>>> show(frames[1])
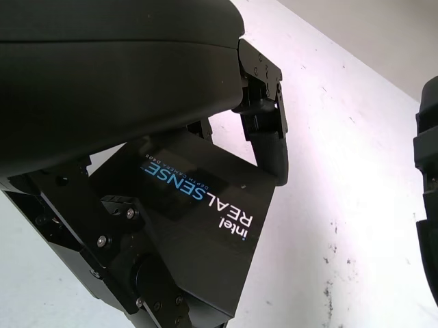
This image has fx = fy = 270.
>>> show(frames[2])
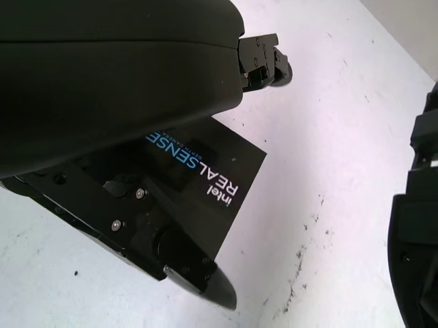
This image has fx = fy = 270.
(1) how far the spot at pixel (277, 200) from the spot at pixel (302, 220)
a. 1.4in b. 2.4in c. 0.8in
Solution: a
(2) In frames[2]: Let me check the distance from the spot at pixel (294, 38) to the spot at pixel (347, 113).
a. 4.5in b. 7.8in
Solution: a
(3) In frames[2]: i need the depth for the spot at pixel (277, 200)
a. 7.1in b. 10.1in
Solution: b
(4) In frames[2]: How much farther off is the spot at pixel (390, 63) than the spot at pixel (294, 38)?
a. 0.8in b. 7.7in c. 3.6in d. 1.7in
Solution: c
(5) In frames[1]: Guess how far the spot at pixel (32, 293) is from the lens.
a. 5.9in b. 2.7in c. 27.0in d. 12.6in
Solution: a
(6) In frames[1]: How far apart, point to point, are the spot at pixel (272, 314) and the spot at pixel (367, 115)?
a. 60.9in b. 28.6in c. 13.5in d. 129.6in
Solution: c
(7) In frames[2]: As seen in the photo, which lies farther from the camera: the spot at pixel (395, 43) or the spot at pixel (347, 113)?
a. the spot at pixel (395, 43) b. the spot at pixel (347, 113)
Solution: a
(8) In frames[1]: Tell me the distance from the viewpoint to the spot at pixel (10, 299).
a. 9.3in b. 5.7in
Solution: b
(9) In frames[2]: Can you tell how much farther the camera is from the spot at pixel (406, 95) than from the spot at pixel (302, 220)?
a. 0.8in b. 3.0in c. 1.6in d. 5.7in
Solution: d
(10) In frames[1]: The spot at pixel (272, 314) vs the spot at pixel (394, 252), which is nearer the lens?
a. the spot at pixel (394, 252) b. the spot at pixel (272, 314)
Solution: b
